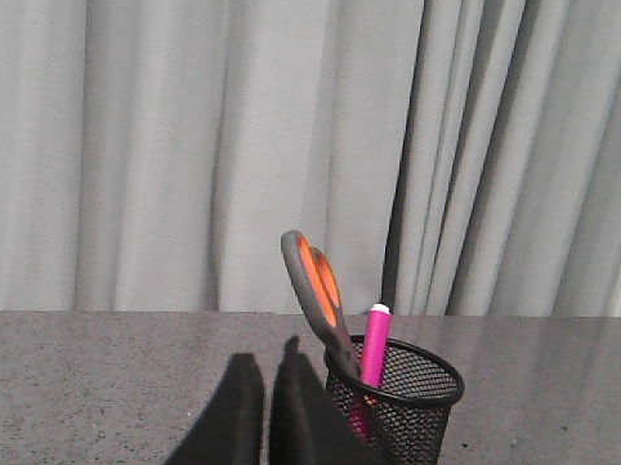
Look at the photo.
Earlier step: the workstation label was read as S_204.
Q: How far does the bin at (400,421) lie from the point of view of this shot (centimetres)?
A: 38.3 centimetres.
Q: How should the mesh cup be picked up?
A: Grip it gently by the rim and keep it upright so nothing falls out.
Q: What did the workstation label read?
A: S_204
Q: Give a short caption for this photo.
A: A black mesh cup holding scissors and a bright pink marker stands on a speckled grey surface in front of pale curtains.
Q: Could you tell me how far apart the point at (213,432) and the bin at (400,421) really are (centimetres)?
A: 31.7 centimetres.
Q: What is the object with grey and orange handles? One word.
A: Scissors
